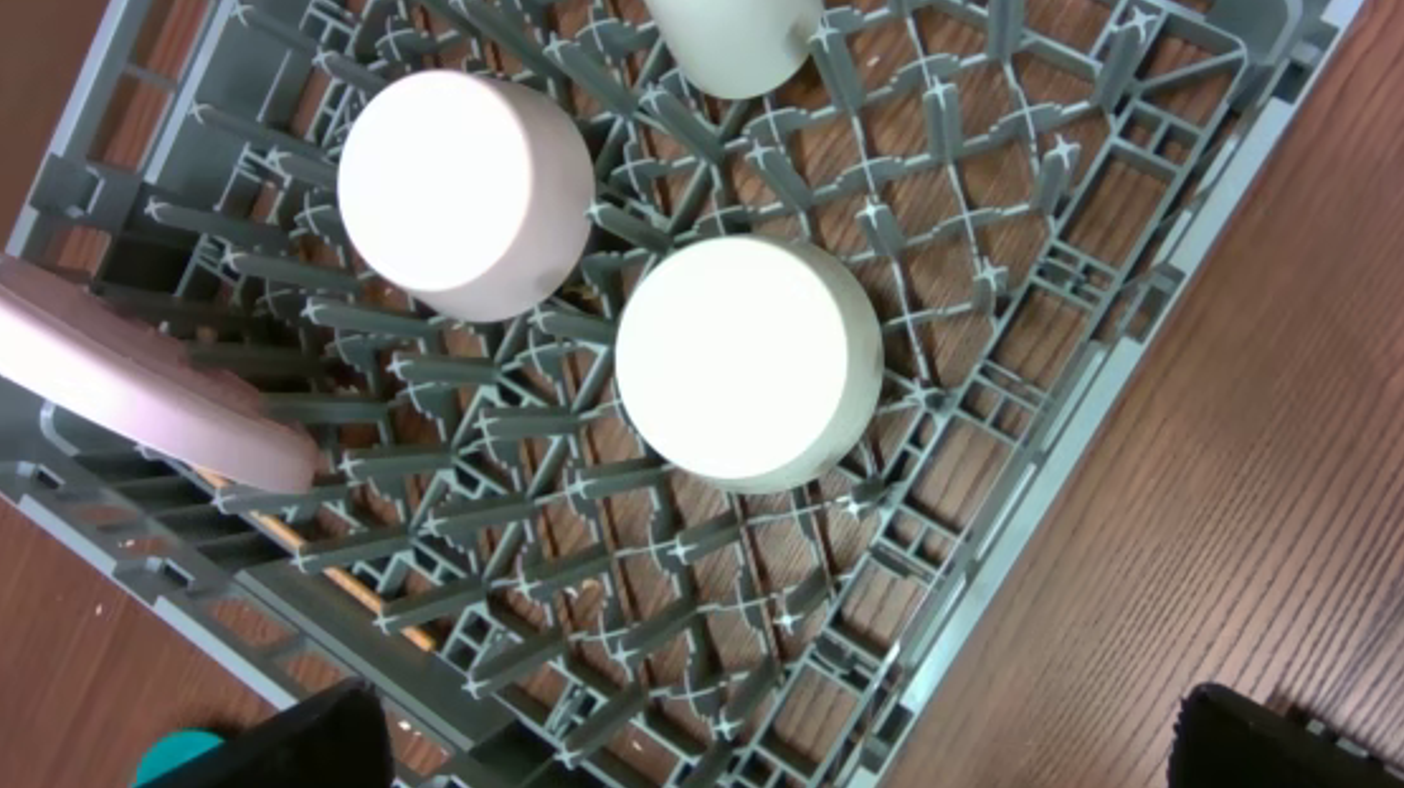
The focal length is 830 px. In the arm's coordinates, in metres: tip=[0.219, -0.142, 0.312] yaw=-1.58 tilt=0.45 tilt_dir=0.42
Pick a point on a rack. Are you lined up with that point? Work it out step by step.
Rack: pixel (1040, 353)
Where the gripper would land: (906, 482)
Gap right in the picture ~ 0.061 m
Gap up in the picture ~ 0.063 m
Picture right, in the arm's axes = (cos(yaw), sin(yaw)) = (cos(-1.58), sin(-1.58)) = (-0.009, -1.000)
Picture up, in the arm's axes = (-sin(yaw), cos(yaw)) = (1.000, -0.009)
Move = gap right * picture right + gap up * picture up = 0.061 * (-0.009, -1.000) + 0.063 * (1.000, -0.009) = (0.062, -0.062) m
Target = tip + move = (0.219, -0.142) + (0.062, -0.062) = (0.281, -0.204) m
Length of the move = sqrt(0.062**2 + (-0.062)**2) = 0.088 m
Lined up (within 0.02 m)? 0.088 >= 0.02, so no
